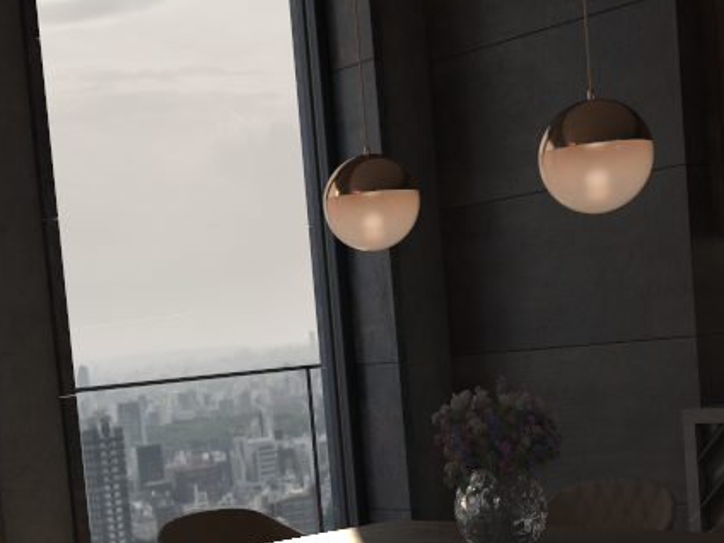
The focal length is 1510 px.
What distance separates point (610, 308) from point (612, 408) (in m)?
0.38

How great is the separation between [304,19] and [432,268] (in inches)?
44.7

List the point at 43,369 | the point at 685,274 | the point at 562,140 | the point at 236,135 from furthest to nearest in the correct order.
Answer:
the point at 236,135 > the point at 685,274 > the point at 43,369 > the point at 562,140

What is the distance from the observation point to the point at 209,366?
586 cm

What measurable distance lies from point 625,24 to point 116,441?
2.37 metres

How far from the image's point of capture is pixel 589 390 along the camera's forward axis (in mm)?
5860

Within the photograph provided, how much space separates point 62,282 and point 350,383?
5.24ft

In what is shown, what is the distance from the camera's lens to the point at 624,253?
18.8ft

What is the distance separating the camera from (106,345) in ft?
18.2

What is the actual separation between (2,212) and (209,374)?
119 centimetres

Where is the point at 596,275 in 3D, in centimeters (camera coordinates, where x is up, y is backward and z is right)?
(-3, -583, 87)

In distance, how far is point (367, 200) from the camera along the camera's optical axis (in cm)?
377

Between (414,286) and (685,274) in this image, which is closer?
(685,274)

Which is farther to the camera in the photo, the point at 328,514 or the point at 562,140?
the point at 328,514

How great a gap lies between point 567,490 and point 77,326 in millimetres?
1993

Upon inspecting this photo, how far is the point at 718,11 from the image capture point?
5.61 meters

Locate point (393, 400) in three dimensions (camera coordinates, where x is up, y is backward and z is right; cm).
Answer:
(-52, -616, 13)

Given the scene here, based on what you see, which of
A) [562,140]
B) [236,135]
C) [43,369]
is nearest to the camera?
[562,140]

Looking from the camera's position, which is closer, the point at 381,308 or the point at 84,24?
the point at 84,24

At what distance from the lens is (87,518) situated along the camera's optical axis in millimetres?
5070

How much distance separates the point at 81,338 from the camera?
548 cm

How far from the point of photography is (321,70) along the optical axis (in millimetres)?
6349

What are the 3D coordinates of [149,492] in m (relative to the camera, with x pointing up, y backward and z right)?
(-0.83, -5.61, -0.80)
